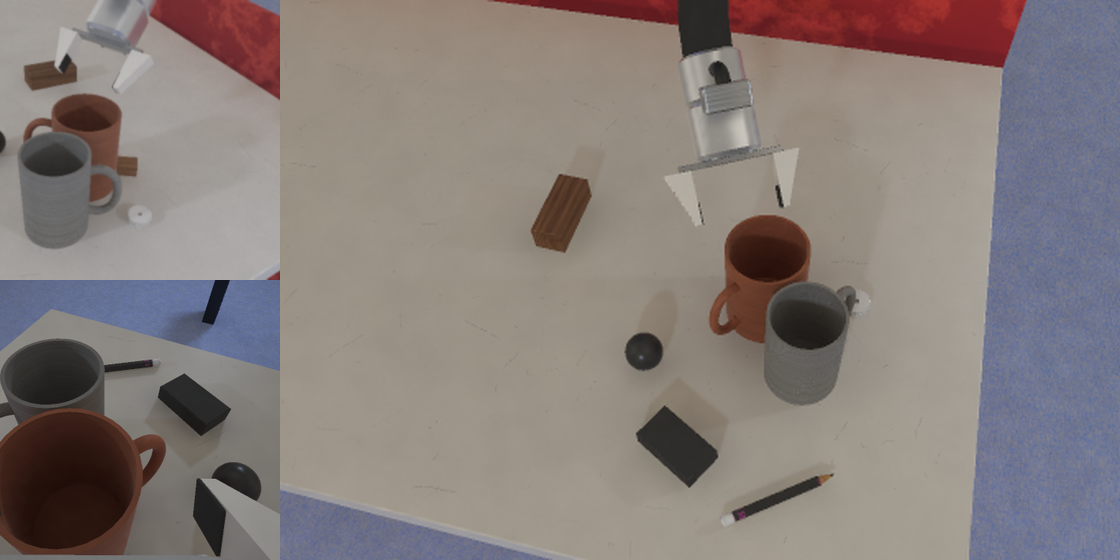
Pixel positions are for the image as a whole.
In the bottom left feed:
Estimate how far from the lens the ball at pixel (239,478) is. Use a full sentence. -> The distance between the lens and the ball at pixel (239,478) is 0.228 m.
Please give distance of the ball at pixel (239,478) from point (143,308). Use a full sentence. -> Point (143,308) lies at a distance from the ball at pixel (239,478) of about 2.044 m.
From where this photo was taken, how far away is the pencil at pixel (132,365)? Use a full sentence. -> Looking through the camera, the pencil at pixel (132,365) is about 0.350 m away.
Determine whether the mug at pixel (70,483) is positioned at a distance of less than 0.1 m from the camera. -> Nope.
